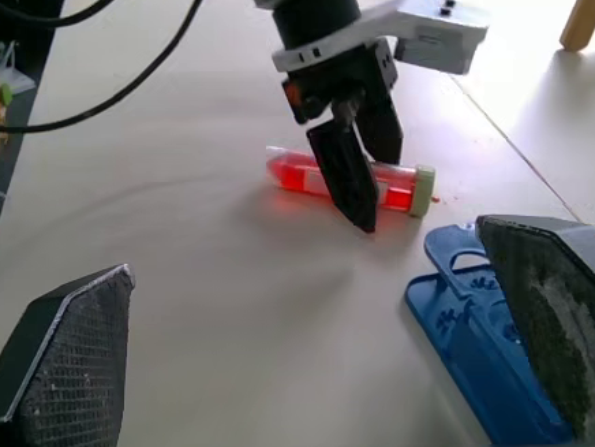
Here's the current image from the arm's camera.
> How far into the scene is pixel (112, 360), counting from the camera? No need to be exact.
9 cm
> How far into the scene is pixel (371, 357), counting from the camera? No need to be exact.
28 cm
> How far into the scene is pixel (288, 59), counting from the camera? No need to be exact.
31 cm
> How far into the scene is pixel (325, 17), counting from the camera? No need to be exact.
29 cm
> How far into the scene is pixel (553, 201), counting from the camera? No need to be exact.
41 cm
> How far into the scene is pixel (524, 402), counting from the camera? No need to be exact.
24 cm
